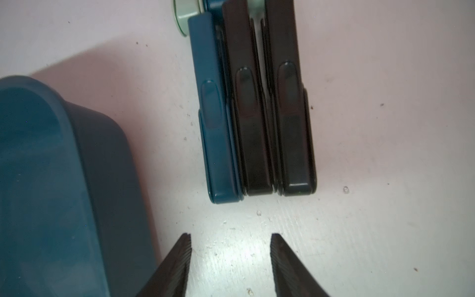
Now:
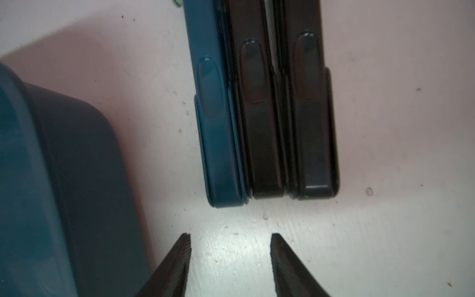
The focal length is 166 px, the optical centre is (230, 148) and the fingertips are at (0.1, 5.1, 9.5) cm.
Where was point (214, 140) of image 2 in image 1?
[215, 147]
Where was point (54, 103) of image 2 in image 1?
[87, 117]
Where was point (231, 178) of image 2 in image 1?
[229, 178]
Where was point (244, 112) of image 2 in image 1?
[239, 123]
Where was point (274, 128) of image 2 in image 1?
[263, 136]
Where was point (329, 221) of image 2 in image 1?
[313, 216]
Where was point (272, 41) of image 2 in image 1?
[261, 65]
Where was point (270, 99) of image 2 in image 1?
[260, 113]
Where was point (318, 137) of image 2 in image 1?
[298, 144]
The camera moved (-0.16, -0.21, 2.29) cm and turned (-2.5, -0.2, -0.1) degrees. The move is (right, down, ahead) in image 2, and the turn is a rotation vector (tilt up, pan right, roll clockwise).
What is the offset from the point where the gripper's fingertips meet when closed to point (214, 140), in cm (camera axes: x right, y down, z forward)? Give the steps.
Same point in image 1: (215, 147)
Lens distortion: small
Corrected for the turn = (215, 147) rotated by (2.5, 0.2, 0.1) degrees = (216, 140)
Parallax in x = 216 - 214 = 2 px, too small to triangulate
Estimated depth ≈ 10.7 cm
Right of the camera = (x - centre x) · depth / focal length = (214 - 230) · 10.7 / 166 = -1.0 cm
Down from the camera = (y - centre y) · depth / focal length = (140 - 148) · 10.7 / 166 = -0.5 cm
Offset = (right, down, depth) - fingertips = (-1.0, -0.5, 10.7) - (0.1, 5.1, 9.5) = (-1.1, -5.6, 1.2) cm
Would closing now pinch that exact spot? no
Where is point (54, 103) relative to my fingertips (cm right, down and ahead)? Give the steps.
Same point in image 1: (87, 117)
Lens distortion: small
Corrected for the turn = (87, 117) rotated by (2.5, 0.2, 0.1) degrees = (87, 109)
Parallax in x = 87 - 54 = 33 px
Pixels from centre = 87 - 230 = -143 px
Depth = (focal length · move right - pixels from centre · move ahead) / parallax = (166 · (-0.16) - (-143) · 2.29) / 33 = (-26.56 - (-327.47)) / 33 = 300.91 / 33 = 9.1 cm
Right of the camera ≈ -9.7 cm
Down from the camera ≈ -2.3 cm
Offset = (right, down, depth) - fingertips = (-9.7, -2.3, 9.1) - (0.1, 5.1, 9.5) = (-9.8, -7.4, -0.4) cm
Would closing now pinch that exact spot? no
